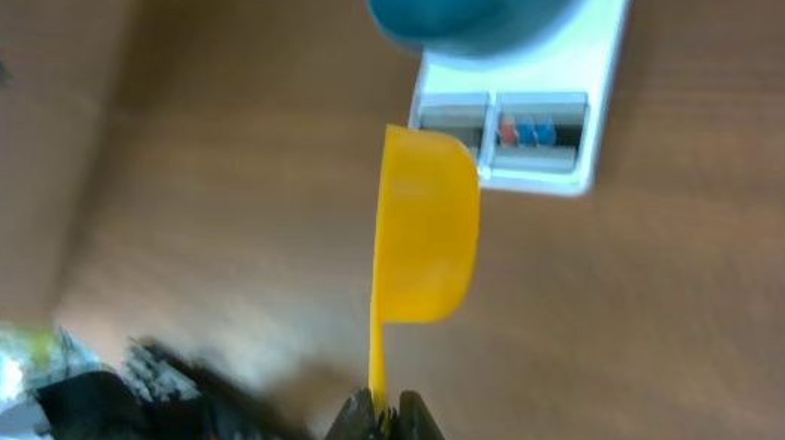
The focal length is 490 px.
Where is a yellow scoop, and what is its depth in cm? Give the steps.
Pixel: (429, 201)
Opposite edges: (373, 268), (469, 277)
Apparent span = √((469 - 373)² + (277 - 268)²) = 96 px
Actual span ≈ 2.7 cm
Depth = focal length × actual span / apparent span = 490 × 2.7 / 96 = 13.8 cm
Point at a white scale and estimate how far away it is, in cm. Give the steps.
Pixel: (519, 101)
Opposite edges: (428, 51), (610, 88)
Apparent span = √((610 - 428)² + (88 - 51)²) = 186 px
Actual span ≈ 12.4 cm
Depth = focal length × actual span / apparent span = 490 × 12.4 / 186 = 32.7 cm
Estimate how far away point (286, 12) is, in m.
0.594
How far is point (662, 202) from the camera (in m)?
0.306
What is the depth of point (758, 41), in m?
0.291
